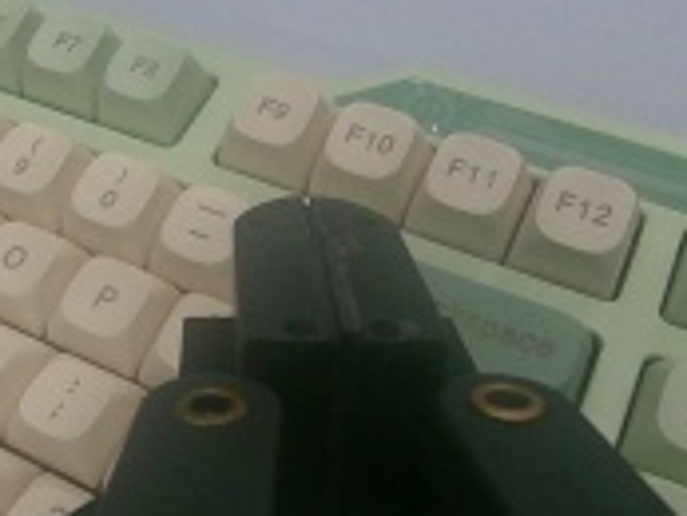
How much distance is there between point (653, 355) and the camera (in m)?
0.141

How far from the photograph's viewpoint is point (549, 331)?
135 millimetres

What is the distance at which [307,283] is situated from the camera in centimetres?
8.8

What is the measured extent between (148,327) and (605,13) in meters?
0.160

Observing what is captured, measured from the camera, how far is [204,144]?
0.167m

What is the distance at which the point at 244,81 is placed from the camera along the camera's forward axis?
17.5cm

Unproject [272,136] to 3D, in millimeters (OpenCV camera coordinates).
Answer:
(-13, -22, 157)

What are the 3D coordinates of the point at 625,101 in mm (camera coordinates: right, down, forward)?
(67, -38, 219)

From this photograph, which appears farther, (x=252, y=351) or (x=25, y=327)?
(x=25, y=327)

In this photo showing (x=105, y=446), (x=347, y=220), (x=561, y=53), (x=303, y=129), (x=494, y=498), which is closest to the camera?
(x=494, y=498)

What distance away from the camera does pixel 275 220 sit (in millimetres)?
103

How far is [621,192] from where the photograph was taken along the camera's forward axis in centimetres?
14.7

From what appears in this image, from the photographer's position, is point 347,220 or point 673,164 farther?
point 673,164

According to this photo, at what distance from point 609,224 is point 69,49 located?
0.107 meters

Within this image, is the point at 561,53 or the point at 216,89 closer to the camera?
the point at 216,89

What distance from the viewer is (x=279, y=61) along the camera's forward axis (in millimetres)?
227

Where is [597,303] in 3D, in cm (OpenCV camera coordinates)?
(4.1, 0.8, 14.6)

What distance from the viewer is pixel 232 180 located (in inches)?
6.36

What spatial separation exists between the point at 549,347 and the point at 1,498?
85 millimetres

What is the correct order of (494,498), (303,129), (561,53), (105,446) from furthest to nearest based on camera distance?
(561,53), (303,129), (105,446), (494,498)

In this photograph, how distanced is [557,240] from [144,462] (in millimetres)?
96

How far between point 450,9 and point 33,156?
0.423 feet

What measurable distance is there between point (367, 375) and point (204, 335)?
20mm
